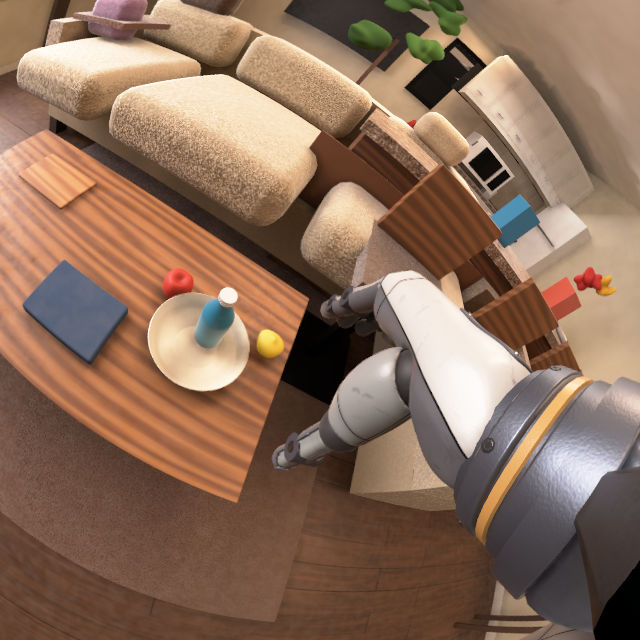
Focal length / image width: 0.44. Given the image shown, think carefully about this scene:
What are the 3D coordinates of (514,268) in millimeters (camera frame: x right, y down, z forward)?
(1046, -277, 1253)

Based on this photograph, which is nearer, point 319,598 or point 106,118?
point 319,598

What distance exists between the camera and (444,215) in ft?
2.950

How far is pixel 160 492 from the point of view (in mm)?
727

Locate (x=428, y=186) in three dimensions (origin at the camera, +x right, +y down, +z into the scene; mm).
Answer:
(369, -454, 839)

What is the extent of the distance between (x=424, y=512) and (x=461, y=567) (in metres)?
0.681

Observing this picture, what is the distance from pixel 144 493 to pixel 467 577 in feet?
7.036

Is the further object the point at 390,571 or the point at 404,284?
the point at 390,571

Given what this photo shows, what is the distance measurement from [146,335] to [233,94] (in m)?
1.126

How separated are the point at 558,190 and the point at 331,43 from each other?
3.600m

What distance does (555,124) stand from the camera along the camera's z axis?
199.2 centimetres

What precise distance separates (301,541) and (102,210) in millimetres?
1388

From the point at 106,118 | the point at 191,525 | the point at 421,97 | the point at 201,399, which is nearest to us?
the point at 201,399

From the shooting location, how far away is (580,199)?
250.3 cm

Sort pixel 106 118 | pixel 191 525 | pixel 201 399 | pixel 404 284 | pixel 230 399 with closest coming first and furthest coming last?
pixel 404 284
pixel 201 399
pixel 230 399
pixel 191 525
pixel 106 118

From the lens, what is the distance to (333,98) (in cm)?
122.7

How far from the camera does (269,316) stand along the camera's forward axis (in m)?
0.803

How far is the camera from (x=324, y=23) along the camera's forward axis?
2149 millimetres

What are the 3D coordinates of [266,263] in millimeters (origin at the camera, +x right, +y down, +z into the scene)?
(-295, -312, 1521)

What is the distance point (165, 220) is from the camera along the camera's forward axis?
0.733 meters

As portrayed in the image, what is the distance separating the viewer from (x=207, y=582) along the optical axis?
2.057 feet

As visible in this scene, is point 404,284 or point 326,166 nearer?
point 404,284

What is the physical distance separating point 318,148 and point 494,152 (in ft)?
9.907
